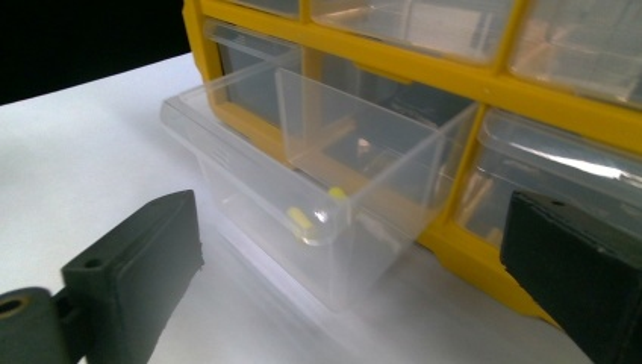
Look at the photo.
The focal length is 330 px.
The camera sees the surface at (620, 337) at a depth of 62 mm.
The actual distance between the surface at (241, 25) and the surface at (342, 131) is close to 124 mm.
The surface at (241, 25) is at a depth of 246 mm.
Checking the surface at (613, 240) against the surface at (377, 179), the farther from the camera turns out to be the surface at (377, 179).
